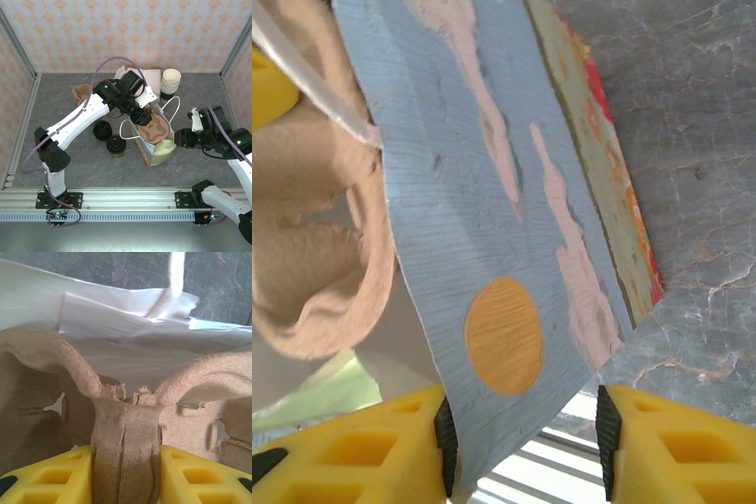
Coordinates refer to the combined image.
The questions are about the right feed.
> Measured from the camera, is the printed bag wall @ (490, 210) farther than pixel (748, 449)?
Yep.
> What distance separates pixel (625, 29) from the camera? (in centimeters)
34.2 cm from the camera.
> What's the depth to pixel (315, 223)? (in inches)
6.7 in, roughly.
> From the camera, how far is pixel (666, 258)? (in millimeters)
319 mm, roughly.
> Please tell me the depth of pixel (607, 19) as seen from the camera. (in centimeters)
I'd estimate 34.9 cm.
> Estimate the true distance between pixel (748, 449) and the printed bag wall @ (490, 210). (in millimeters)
Straight line: 80 mm.
